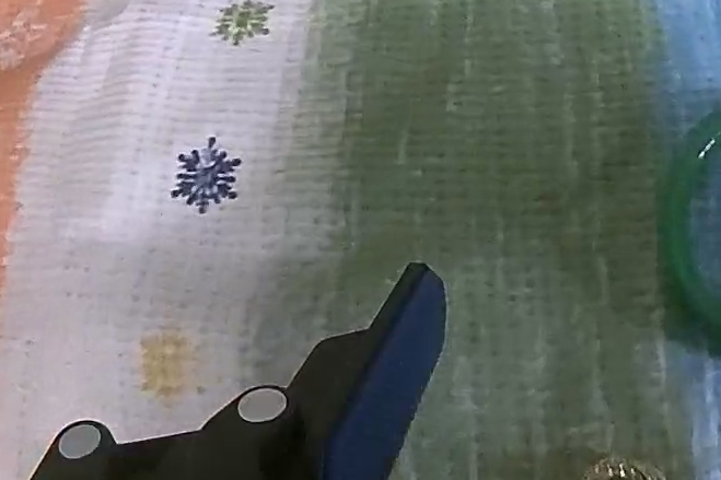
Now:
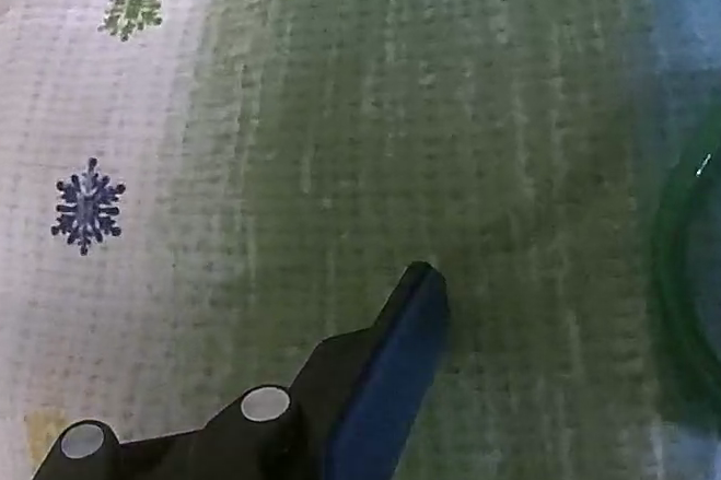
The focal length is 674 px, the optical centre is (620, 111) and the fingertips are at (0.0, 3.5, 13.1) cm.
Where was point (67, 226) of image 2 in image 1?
[186, 191]
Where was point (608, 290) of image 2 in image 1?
[629, 244]
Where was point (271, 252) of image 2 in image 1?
[371, 209]
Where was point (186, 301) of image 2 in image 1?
[296, 246]
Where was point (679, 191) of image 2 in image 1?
[684, 176]
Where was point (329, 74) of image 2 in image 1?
[420, 81]
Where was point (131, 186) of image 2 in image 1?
[247, 160]
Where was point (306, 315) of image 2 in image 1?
[397, 255]
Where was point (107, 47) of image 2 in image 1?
[220, 49]
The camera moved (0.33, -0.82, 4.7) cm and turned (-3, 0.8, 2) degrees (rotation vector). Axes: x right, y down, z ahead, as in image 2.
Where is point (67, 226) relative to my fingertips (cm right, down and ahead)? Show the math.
Match in image 1: (186, 191)
Lens distortion: too large to triangulate
Estimated depth ≈ 11.7 cm
Right of the camera ≈ -13.0 cm
Down from the camera ≈ 2.7 cm
Offset = (right, down, depth) - fingertips = (-13.0, 2.7, 11.7) - (0.0, 3.5, 13.1) = (-13.0, -0.8, -1.4) cm
Between the fingers? no
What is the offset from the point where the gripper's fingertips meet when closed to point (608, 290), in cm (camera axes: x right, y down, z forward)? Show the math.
Match in image 1: (629, 244)
Lens distortion: small
Corrected for the turn = (629, 244) rotated by (3, -0.8, -2) degrees = (624, 207)
Shift in y = 207 - 290 = -83 px
Pixels from centre = 207 - 111 = 96 px
Depth = (focal length · move down - pixels from centre · move ahead) / shift = (674 · (-0.82) - 96 · 4.7) / (-83) = (-552.68 - 451.2) / (-83) = -1003.88 / (-83) = 12.1 cm
Right of the camera = (x - centre x) · depth / focal length = (608 - 620) · 12.1 / 674 = -0.2 cm
Down from the camera = (y - centre y) · depth / focal length = (290 - 111) · 12.1 / 674 = 3.2 cm
Offset = (right, down, depth) - fingertips = (-0.2, 3.2, 12.1) - (0.0, 3.5, 13.1) = (-0.2, -0.3, -1.0) cm
Between the fingers? yes
